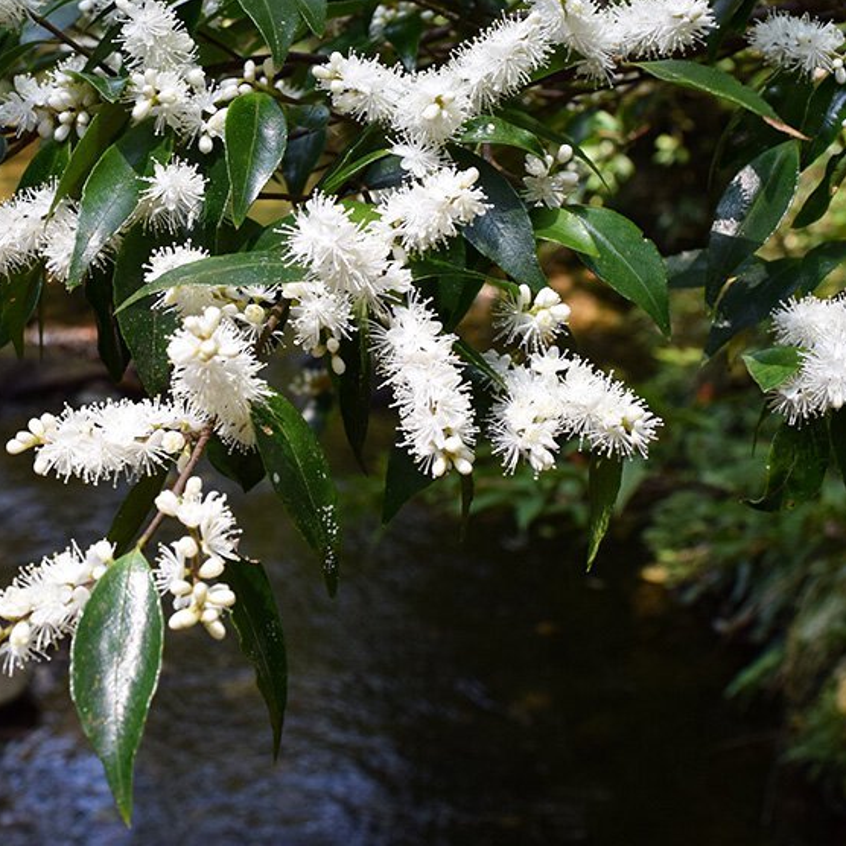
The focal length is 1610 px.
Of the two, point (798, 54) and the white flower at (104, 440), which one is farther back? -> point (798, 54)
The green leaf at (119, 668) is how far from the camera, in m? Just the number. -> 0.389
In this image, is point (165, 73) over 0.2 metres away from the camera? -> yes
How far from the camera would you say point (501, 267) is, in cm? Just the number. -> 47.0
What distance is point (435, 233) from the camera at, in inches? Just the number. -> 18.5
